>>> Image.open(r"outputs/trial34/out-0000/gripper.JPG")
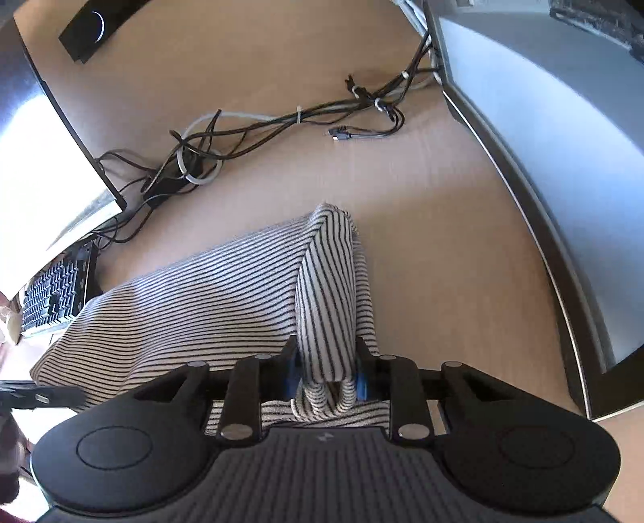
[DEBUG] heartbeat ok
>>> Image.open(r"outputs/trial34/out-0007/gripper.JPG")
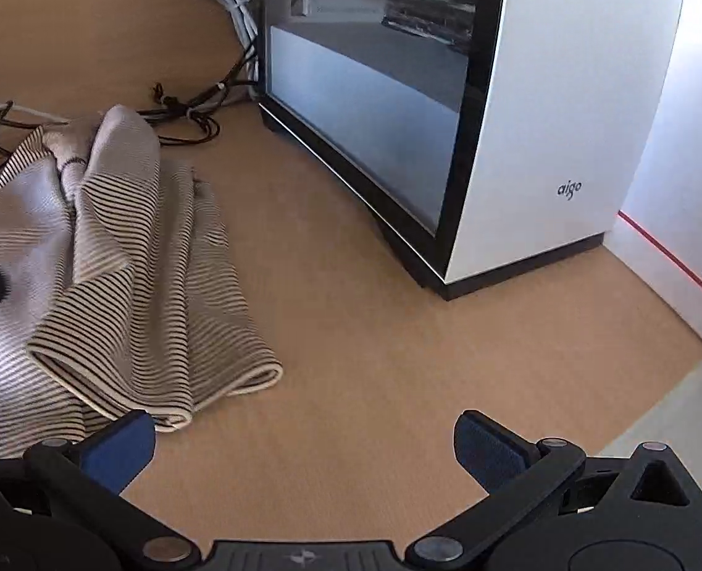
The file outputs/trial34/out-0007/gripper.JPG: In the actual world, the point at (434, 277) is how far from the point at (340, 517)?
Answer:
15.1 cm
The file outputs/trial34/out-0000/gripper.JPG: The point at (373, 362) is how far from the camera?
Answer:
9.8 cm
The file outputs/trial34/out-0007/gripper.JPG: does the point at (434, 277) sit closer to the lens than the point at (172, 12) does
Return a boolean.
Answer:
true
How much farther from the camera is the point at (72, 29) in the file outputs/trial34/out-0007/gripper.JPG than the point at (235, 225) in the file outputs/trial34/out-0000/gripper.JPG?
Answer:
6.5 cm
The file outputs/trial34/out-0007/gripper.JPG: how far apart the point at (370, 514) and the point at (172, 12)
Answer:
44.8 cm
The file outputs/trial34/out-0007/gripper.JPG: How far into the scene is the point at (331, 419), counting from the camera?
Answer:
19.8 cm
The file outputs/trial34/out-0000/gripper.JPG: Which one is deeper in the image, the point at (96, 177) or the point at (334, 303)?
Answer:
the point at (96, 177)
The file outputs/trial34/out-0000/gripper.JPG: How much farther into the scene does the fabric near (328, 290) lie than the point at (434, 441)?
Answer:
7.8 cm
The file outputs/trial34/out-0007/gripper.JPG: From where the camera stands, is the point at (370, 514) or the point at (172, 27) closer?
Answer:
the point at (370, 514)
